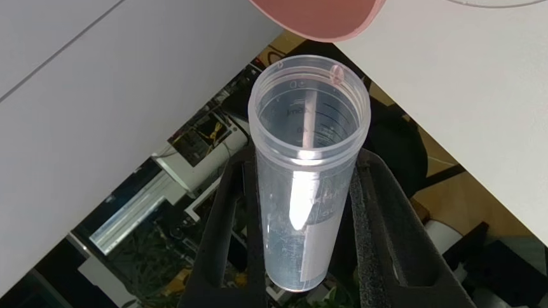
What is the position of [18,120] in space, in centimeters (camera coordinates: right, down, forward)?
(-25.1, -3.3, 40.0)

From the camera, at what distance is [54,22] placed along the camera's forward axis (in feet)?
1.146

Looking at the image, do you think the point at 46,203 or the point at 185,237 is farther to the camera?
the point at 185,237

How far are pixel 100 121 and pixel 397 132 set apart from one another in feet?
2.440

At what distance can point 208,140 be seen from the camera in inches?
116.31

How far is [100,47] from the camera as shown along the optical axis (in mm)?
420

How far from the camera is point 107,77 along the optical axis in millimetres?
467

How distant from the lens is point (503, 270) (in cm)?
179.9

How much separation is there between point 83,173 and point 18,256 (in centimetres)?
17.9

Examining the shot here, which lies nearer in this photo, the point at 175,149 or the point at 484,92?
the point at 484,92

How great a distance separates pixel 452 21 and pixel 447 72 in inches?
1.90

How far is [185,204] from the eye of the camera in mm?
3289

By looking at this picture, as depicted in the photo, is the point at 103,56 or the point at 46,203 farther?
the point at 46,203

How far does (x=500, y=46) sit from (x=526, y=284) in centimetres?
186.1

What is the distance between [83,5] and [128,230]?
123.59 inches

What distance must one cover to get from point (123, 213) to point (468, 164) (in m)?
3.186

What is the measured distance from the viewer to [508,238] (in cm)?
183.8

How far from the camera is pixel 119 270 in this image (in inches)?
128.64

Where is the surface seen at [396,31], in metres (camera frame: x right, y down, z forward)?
(0.096, -0.096, 0.328)

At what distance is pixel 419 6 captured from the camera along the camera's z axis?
11.51 inches

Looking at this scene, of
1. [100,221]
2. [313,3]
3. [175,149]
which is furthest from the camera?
[100,221]

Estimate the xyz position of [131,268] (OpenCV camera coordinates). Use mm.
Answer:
(-1160, 939, 3288)

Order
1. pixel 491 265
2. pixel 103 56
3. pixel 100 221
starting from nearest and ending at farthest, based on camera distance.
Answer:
pixel 103 56 < pixel 491 265 < pixel 100 221
